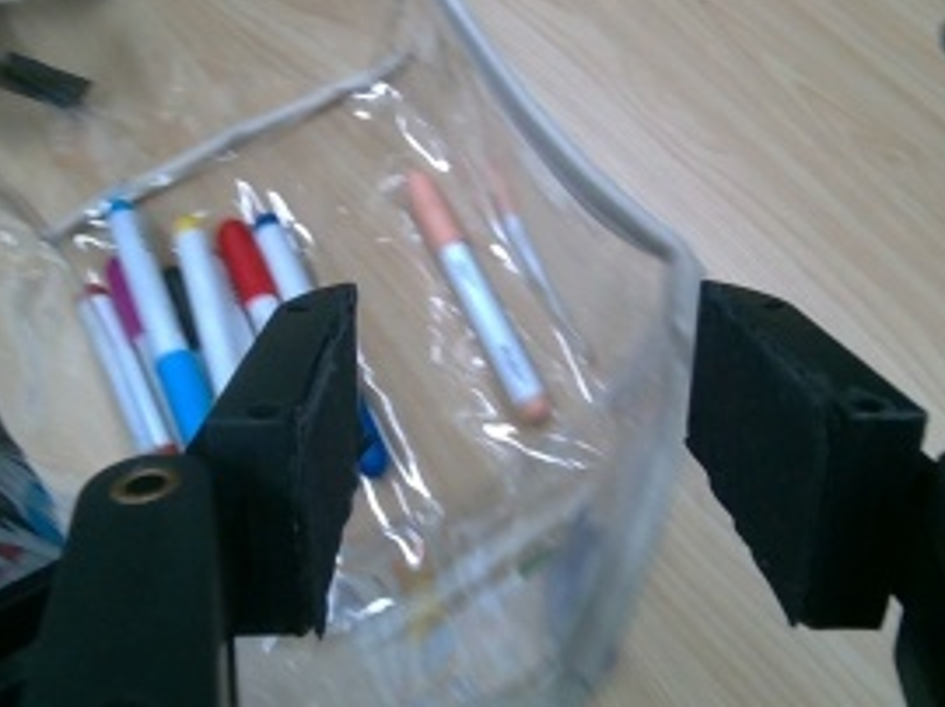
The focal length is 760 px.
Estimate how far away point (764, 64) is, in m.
0.408
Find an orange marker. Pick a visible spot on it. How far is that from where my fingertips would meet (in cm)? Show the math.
Where the fingertips would meet: at (520, 331), depth ≈ 11.2 cm
Orange marker: at (481, 302), depth ≈ 34.4 cm
Ahead = object depth − fingertip depth = 34.4 − 11.2 = 23.2 cm
Right of the fingertips ≈ 0.0 cm
Down from the fingertips ≈ 0.1 cm
Straight-line distance = √(ahead² + right² + down²) = √(23.2² + 0.0² + 0.1²) = 23.2 cm
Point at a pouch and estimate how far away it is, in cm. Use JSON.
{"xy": [561, 183], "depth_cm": 37.9}
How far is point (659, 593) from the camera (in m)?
0.307
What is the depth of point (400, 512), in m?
0.320
